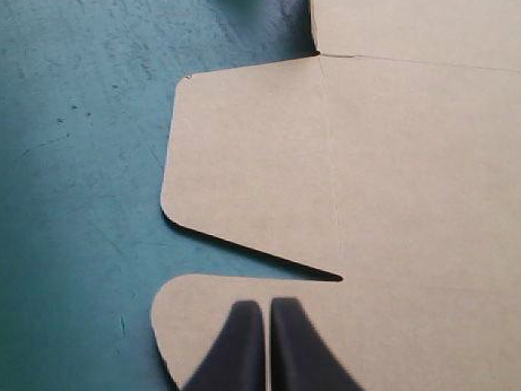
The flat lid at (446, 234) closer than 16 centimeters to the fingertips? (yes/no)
no
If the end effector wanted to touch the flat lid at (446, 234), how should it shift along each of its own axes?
right by 10.6 centimeters, then down by 6.2 centimeters, then forward by 18.7 centimeters
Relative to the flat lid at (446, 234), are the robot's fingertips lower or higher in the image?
lower
